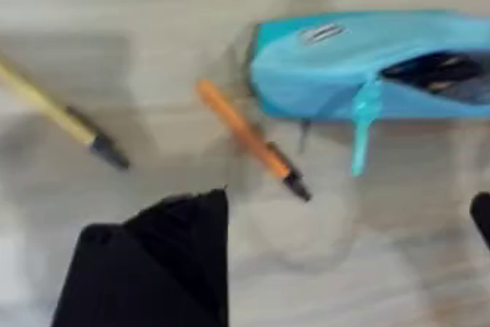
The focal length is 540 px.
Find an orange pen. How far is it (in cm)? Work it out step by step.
Location: (265, 150)
Edges: (197, 83), (311, 197)
Apparent span = sqrt((311 - 197)^2 + (197 - 83)^2) = 161 px
True span: about 14.5 cm
Depth = focal length * true span / apparent span = 540 * 14.5 / 161 = 48.6 cm
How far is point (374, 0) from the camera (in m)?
0.491
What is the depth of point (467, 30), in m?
0.428
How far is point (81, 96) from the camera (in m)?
0.413
